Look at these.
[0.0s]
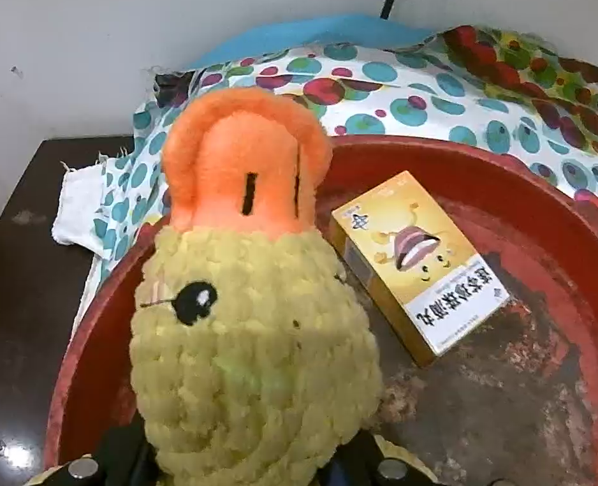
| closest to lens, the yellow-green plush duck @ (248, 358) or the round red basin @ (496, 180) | the yellow-green plush duck |
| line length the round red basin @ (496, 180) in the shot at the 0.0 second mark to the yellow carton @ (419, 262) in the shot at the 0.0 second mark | 7.6 cm |
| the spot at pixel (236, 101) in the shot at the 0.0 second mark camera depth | 9.7 cm |
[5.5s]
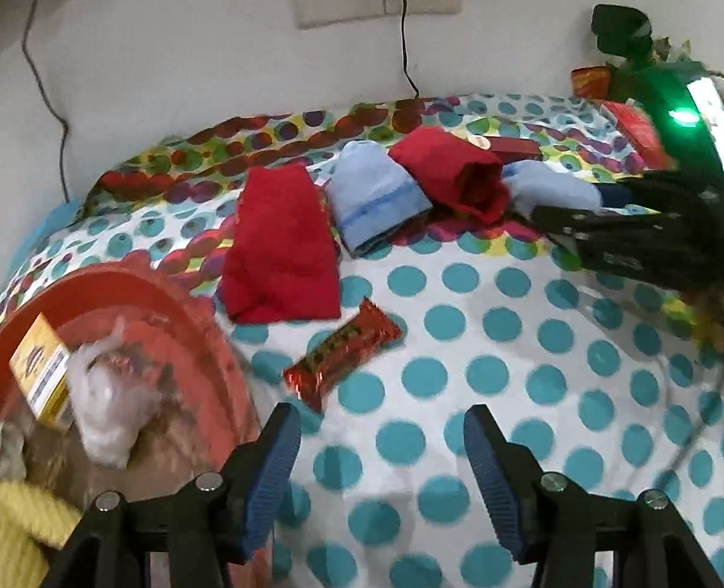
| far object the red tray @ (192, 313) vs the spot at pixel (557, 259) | the spot at pixel (557, 259) |
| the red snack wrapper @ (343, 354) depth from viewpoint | 18.4 cm |
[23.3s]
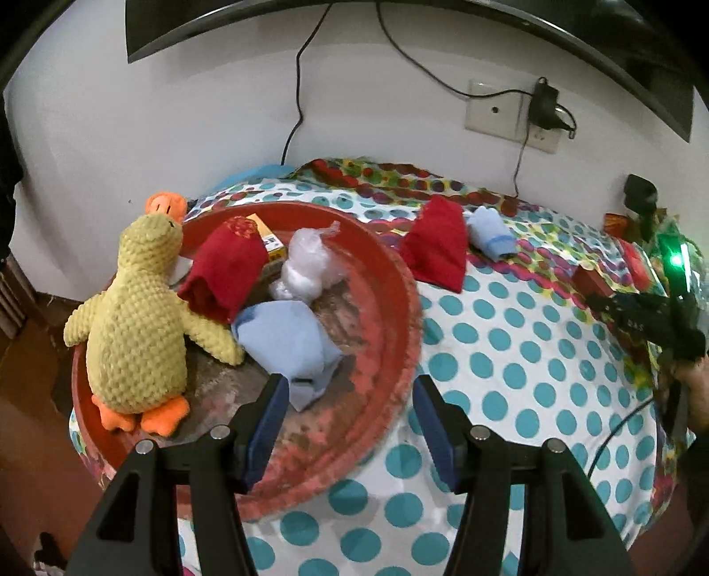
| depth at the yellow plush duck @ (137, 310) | 15.1 cm |
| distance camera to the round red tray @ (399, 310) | 21.5 cm |
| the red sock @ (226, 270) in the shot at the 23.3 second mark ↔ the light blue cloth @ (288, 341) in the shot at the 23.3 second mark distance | 6.9 cm |
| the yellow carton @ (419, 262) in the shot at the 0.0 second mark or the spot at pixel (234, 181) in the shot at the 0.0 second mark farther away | the yellow carton @ (419, 262) in the shot at the 0.0 second mark |
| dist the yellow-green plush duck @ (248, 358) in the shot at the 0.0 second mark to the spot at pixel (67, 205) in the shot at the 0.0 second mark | 45.4 cm |
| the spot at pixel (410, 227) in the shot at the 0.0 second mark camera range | 18.5 cm |
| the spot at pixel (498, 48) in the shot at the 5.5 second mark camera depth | 33.0 cm |
